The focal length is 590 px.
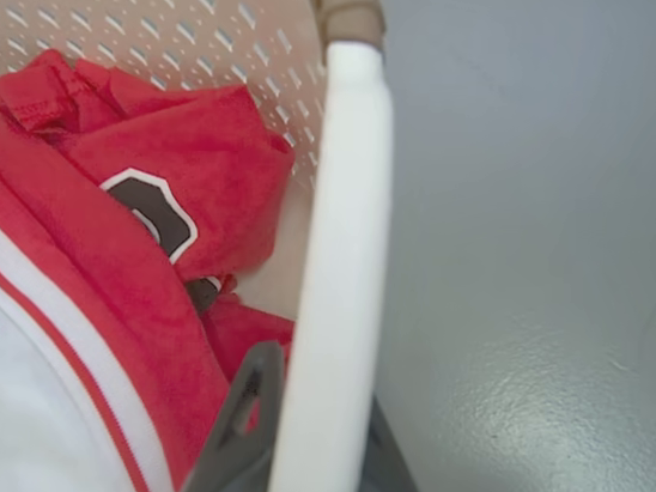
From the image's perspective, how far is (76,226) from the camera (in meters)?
0.187

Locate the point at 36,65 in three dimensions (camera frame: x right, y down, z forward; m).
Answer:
(-0.101, -0.063, 0.202)

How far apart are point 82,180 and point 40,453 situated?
90 mm

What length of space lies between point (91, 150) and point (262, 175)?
5.9 cm

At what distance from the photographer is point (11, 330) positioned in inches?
6.65

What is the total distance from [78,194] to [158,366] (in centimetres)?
6.4

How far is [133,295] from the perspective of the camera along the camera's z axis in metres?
0.183

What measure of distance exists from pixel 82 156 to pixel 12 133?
26 millimetres

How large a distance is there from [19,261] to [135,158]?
2.03 inches

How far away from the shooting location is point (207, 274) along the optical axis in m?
0.201

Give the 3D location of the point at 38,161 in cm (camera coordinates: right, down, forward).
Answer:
(-9.8, -2.9, 19.5)

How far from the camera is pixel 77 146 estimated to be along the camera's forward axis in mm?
200

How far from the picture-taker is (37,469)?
0.168 m

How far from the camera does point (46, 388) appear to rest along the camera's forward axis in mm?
165

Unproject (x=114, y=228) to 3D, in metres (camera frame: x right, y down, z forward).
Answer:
(-0.070, -0.006, 0.189)

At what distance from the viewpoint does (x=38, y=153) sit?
196 mm

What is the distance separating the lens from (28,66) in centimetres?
20.4
